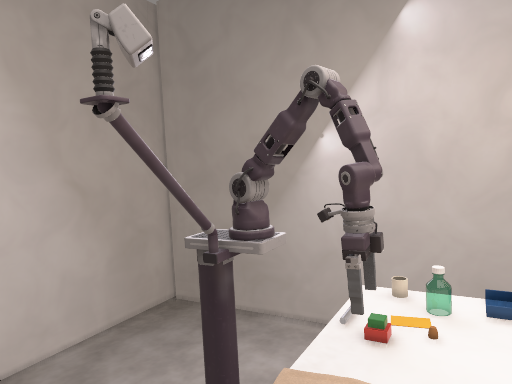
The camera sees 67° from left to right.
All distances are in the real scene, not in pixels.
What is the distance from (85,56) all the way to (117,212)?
115.6cm

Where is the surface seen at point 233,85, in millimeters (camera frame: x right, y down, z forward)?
(-174, -824, 2970)

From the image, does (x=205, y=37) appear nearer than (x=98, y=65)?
No

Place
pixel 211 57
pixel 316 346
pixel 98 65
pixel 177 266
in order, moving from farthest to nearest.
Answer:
1. pixel 177 266
2. pixel 211 57
3. pixel 316 346
4. pixel 98 65

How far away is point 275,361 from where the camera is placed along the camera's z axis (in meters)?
2.288

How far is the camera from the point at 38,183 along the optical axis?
95.70 inches

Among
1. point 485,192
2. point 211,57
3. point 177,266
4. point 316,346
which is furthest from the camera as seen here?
point 177,266

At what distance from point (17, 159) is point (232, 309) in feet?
6.208

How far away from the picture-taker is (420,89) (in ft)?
7.625

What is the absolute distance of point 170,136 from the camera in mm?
3329

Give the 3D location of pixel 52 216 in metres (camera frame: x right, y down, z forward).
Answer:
(-1.331, 0.160, 2.510)

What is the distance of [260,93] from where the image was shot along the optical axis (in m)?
2.861

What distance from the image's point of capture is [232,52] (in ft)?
9.670

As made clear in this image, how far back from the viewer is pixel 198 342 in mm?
2585

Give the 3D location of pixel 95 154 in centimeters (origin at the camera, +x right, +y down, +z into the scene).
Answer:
(-117.0, -27.3, 279.8)

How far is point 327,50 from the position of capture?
2583 millimetres

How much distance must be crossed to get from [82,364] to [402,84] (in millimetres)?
2625

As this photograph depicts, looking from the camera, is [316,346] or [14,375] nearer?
[316,346]

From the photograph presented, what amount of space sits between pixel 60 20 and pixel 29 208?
4.156ft

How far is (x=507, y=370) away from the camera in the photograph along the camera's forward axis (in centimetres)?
77.8

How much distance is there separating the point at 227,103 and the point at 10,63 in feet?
4.715

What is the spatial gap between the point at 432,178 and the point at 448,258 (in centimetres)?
49.5
